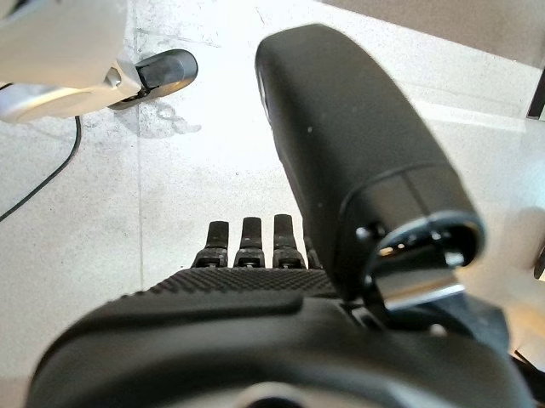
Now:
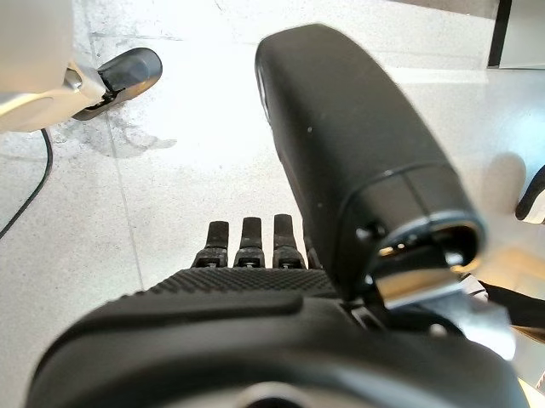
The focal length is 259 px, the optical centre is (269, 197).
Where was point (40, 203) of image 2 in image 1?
[61, 180]
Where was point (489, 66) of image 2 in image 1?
[528, 116]
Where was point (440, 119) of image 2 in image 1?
[468, 161]
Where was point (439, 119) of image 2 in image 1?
[468, 161]
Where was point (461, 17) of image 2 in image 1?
[507, 62]
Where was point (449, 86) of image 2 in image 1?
[483, 129]
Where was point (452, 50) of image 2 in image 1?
[492, 94]
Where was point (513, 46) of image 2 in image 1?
out of view
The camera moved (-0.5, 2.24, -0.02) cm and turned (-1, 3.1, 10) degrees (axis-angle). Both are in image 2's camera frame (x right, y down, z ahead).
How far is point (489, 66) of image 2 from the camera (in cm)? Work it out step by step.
In image 1: (528, 116)
Lens distortion: small
With the camera's turn undone = (528, 116) rotated by (1, -3.1, -10) degrees = (486, 74)
Parallax in y = 74 - 66 = 8 px, too small to triangulate
Depth by eye ~ 77.5 cm
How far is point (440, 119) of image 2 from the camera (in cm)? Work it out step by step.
In image 1: (468, 161)
Lens distortion: small
With the camera's turn undone = (468, 161) rotated by (1, -3.1, -10) degrees = (438, 126)
Parallax in y = 126 - 119 = 7 px, too small to triangulate
Depth by eye ~ 77.4 cm
